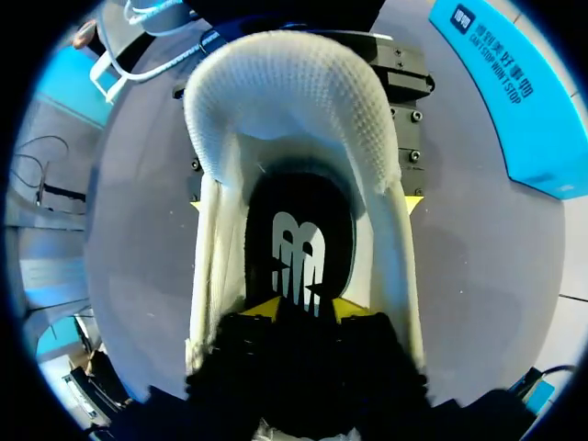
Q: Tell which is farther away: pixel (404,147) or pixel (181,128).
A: pixel (181,128)
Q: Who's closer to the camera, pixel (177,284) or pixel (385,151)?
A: pixel (385,151)
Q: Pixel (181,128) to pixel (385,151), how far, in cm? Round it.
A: 20 cm
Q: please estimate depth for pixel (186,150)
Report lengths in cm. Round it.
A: 15 cm
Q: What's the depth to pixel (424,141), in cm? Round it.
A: 14 cm
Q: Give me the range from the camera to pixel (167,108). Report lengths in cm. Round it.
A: 16 cm
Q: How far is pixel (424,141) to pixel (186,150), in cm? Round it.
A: 22 cm
